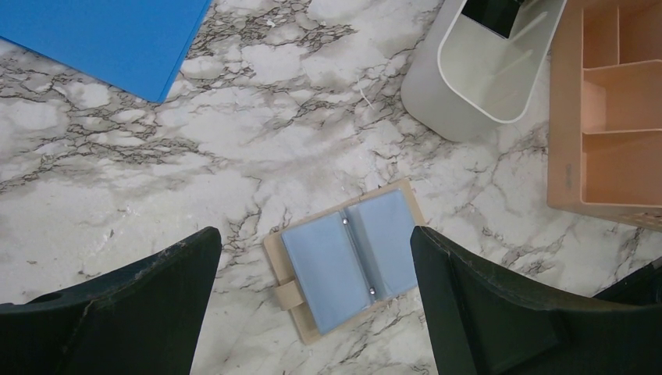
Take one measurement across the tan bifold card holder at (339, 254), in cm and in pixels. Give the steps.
Physical size ≈ 10.3 cm
Edges: (329, 209), (373, 309)
Apparent size = √((373 − 329)² + (309 − 209)²) = 109 px
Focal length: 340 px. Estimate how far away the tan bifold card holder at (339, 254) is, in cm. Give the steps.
Depth = focal length × physical size ÷ apparent size = 340 × 10.3 ÷ 109 = 32.1 cm
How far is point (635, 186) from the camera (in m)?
0.367
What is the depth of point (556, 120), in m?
0.414
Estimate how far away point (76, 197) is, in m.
0.268
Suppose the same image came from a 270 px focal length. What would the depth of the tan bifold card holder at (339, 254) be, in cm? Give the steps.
Depth = focal length × physical size ÷ apparent size = 270 × 10.3 ÷ 109 = 25.5 cm
